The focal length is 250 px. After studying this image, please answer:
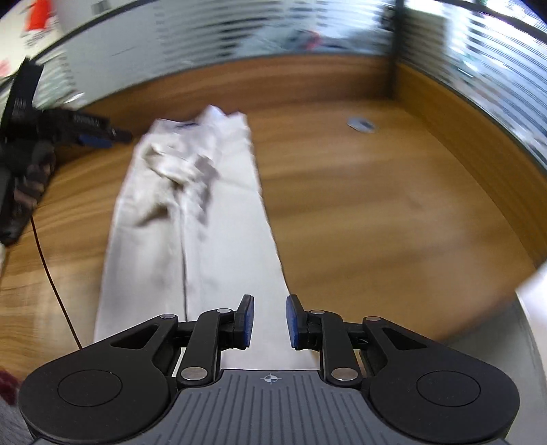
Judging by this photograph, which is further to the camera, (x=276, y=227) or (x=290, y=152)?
(x=290, y=152)

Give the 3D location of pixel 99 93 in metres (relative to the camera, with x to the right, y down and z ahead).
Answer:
(-0.394, -0.339, 0.426)

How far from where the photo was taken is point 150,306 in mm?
253

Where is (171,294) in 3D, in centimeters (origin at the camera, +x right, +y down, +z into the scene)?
(-10.7, 6.1, 26.1)

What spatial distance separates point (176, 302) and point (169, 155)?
0.275m

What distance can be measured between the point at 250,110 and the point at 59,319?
55.2 cm

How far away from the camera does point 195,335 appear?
73 mm

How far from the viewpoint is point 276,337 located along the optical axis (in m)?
0.230

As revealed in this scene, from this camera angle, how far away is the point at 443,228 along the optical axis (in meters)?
0.294

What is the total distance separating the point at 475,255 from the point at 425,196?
11.7 centimetres

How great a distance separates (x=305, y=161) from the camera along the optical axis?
1.291 ft

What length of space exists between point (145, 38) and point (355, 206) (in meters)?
0.551

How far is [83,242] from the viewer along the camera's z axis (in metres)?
0.323

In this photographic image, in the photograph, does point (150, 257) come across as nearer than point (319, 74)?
Yes

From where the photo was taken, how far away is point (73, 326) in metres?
0.240

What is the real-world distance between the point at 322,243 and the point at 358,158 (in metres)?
0.187

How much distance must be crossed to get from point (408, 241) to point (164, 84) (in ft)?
1.817

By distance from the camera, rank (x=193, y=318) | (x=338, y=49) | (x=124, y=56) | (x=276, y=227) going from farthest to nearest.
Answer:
1. (x=338, y=49)
2. (x=124, y=56)
3. (x=276, y=227)
4. (x=193, y=318)

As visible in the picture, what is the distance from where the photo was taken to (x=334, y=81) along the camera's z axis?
526 millimetres

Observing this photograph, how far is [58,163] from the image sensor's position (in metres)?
0.509

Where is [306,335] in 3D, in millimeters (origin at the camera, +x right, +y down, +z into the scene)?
(13, 34, 85)

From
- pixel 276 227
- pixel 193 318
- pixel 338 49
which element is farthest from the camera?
pixel 338 49

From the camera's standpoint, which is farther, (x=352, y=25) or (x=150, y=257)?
(x=352, y=25)
